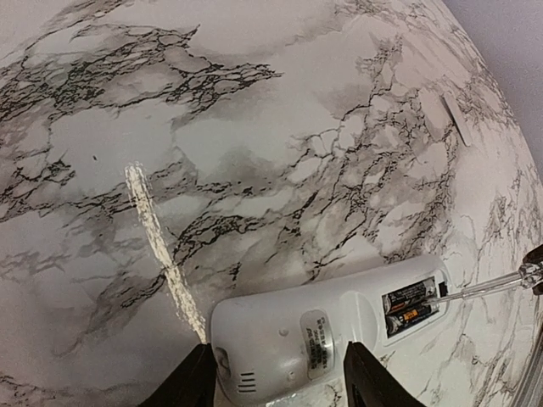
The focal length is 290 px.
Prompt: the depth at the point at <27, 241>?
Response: 8.2 cm

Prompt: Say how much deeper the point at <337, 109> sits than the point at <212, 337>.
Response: 7.0 cm

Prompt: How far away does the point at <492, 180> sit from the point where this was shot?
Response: 26.0 cm

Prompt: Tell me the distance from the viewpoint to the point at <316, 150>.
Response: 15.2 cm

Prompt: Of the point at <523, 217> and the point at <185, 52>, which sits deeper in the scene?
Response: the point at <523, 217>

